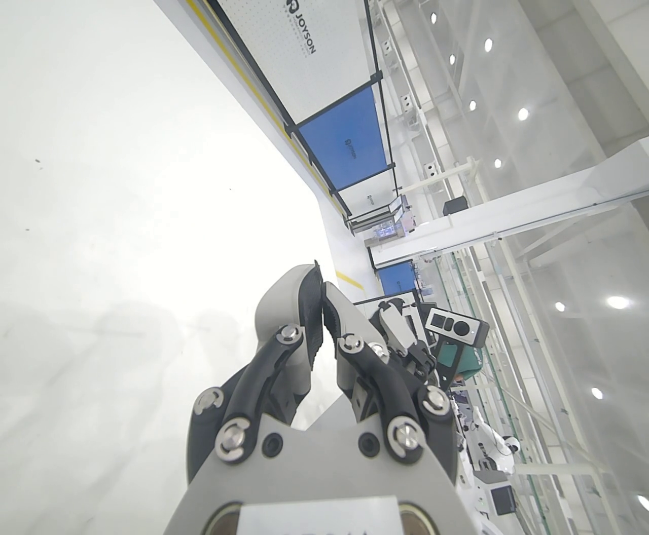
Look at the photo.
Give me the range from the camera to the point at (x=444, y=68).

3989 mm.

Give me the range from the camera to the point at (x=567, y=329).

3231 mm.

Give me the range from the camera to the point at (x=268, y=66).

1864 mm.

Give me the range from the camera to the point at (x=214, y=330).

240 mm.

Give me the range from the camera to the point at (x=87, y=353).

144 mm.

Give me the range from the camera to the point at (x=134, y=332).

172 mm.

